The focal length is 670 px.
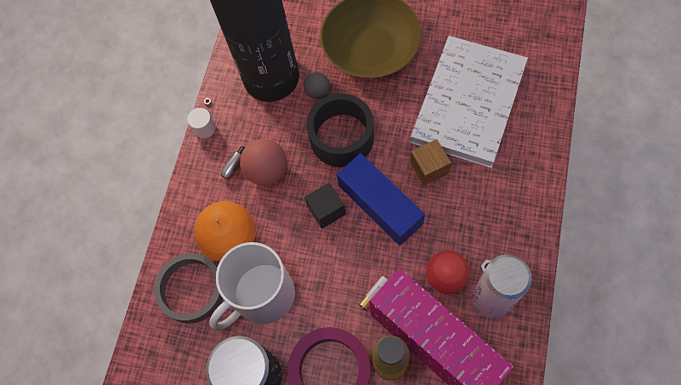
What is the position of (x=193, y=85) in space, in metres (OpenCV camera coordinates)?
(-0.393, -0.286, 1.783)

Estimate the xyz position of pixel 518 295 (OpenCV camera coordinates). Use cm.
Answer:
(20.3, 11.7, 75.8)

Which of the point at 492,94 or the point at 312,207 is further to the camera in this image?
the point at 492,94

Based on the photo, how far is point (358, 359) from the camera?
85.1 centimetres

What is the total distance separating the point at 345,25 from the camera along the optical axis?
1.045 meters

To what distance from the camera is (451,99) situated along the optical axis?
0.976 meters

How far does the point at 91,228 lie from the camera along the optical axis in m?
1.656

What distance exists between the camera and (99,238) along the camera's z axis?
164.5cm

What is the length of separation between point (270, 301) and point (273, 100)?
34.5cm

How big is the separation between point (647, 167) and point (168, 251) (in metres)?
1.205

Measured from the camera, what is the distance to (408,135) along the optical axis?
98.4cm

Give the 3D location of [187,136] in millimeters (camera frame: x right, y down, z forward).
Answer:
(-231, -85, 1008)

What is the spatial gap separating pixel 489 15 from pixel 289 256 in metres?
0.492

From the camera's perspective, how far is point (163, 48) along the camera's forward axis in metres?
1.831

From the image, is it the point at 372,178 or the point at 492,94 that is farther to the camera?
the point at 492,94

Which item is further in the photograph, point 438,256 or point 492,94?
point 492,94

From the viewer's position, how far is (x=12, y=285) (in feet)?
5.306

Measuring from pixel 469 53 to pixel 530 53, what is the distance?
0.319 feet

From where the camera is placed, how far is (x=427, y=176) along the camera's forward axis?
3.030 feet

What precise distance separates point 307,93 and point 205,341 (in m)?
0.385

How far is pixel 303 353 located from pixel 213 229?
0.654ft
